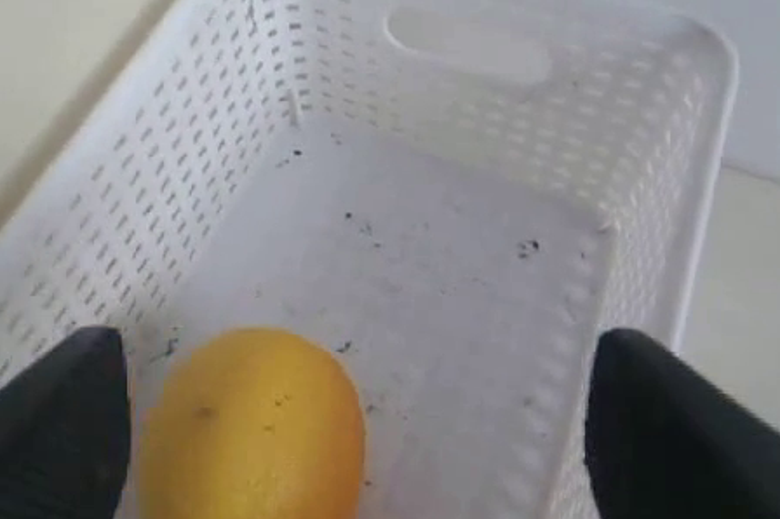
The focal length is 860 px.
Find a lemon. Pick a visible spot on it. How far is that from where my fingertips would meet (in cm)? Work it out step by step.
Where the fingertips would meet: pixel (366, 390), depth ≈ 12.0 cm
Lemon: pixel (251, 450), depth ≈ 20.1 cm
Ahead = object depth - fingertip depth = 20.1 - 12.0 = 8.1 cm
Right of the fingertips ≈ -2.6 cm
Down from the fingertips ≈ 3.6 cm
Total distance = √(ahead² + right² + down²) = √(8.1² + (-2.6)² + 3.6²) = 9.2 cm
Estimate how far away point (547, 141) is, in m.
0.283
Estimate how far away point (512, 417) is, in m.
0.257
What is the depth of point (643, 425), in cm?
10.1
